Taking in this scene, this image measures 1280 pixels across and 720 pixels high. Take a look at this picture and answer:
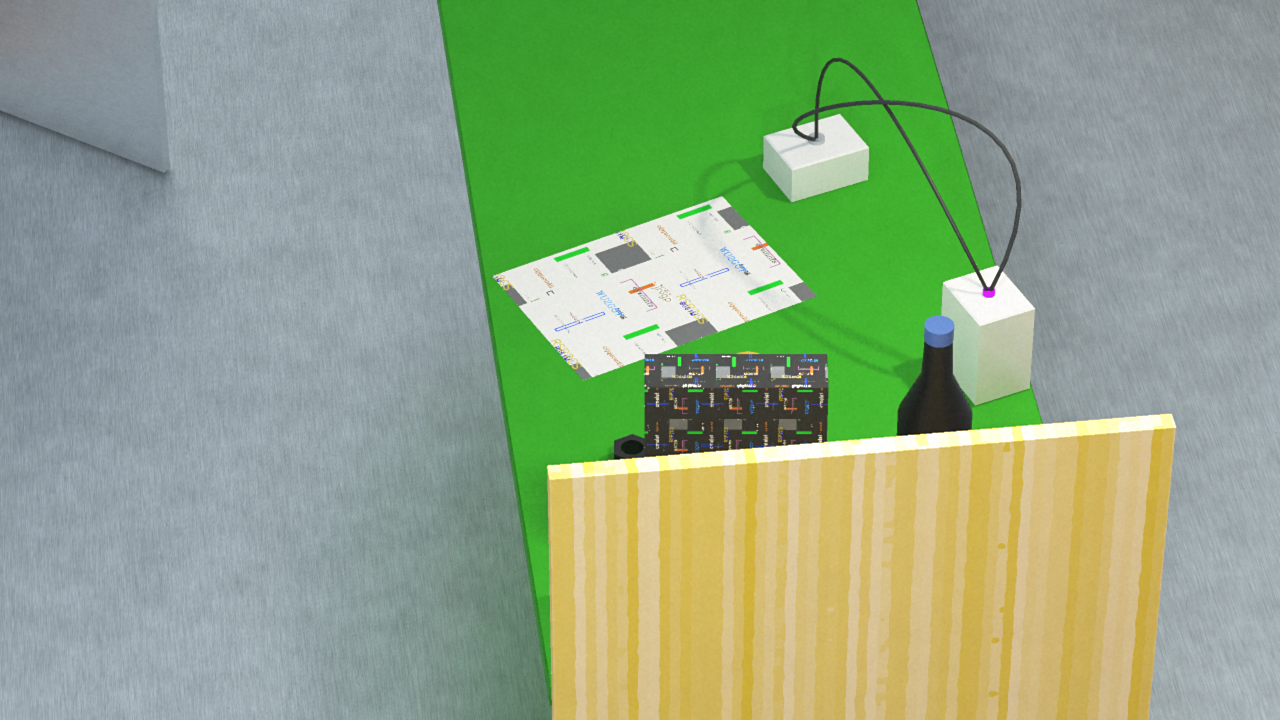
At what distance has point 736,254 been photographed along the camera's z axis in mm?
5239

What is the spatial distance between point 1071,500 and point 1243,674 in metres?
1.281

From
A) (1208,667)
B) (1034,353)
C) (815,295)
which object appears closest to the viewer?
(815,295)

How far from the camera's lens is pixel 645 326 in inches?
202.36

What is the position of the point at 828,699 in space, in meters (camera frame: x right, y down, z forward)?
(0.184, 0.331, 4.550)

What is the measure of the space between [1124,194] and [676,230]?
4.169 feet

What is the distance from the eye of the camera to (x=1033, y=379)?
19.923ft

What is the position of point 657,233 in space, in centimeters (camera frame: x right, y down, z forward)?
(2.0, -14.3, 526.9)

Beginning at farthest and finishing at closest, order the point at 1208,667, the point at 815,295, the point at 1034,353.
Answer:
the point at 1034,353
the point at 1208,667
the point at 815,295

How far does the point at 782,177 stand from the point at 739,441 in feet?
2.333

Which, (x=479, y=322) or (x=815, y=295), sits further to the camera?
(x=479, y=322)

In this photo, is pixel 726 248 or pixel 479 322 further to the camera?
pixel 479 322

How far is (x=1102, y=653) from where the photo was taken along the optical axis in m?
4.557

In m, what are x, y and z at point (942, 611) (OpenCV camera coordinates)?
(0.292, 0.242, 4.495)

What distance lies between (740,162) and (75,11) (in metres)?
1.322

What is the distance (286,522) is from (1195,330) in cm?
123.7

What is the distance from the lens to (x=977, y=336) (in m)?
4.975

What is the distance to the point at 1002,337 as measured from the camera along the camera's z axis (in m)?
4.987

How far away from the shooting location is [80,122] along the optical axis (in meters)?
6.451

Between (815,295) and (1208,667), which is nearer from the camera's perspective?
(815,295)

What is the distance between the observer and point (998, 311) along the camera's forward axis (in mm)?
4977

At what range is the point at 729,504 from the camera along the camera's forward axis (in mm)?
4373

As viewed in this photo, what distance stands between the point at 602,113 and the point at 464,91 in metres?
0.168
